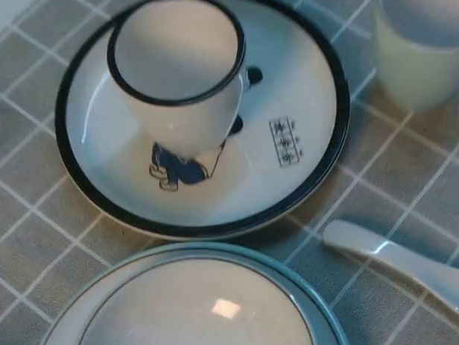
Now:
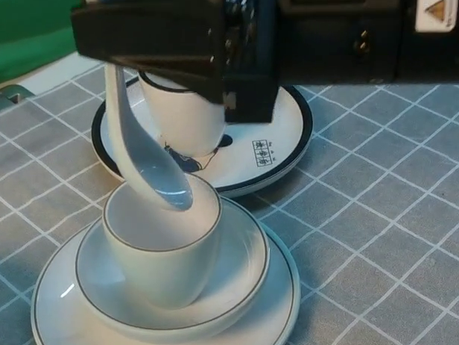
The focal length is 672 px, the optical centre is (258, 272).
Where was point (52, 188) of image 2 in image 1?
[19, 221]
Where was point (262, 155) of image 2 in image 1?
[285, 146]
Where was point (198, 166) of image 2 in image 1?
[203, 172]
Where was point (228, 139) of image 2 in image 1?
[239, 122]
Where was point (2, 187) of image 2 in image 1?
out of view
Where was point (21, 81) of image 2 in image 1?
out of view
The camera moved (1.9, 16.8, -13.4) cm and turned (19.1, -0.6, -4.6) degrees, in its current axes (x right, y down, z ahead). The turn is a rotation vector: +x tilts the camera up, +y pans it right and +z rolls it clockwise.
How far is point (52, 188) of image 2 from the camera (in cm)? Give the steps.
In image 1: (19, 221)
Lens distortion: small
With the camera's turn undone = (19, 221) rotated by (-19.1, 0.6, 4.6) degrees = (17, 429)
Disparity in y = 429 - 188 = 241 px
Pixels from centre = 429 - 272 = 157 px
Depth = (focal length * move down - pixels from centre * move ahead) / disparity = (672 * 16.8 - 157 * (-13.4)) / 241 = (11289.6 - (-2103.8)) / 241 = 13393.4 / 241 = 55.6 cm
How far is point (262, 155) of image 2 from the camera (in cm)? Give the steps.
In image 1: (285, 146)
Lens distortion: small
With the camera's turn undone = (285, 146) rotated by (-19.1, 0.6, 4.6) degrees = (293, 375)
Disparity in y = 375 - 155 = 220 px
Pixels from centre = 375 - 272 = 103 px
Depth = (focal length * move down - pixels from centre * move ahead) / disparity = (672 * 16.8 - 103 * (-13.4)) / 220 = (11289.6 - (-1380.2)) / 220 = 12669.8 / 220 = 57.6 cm
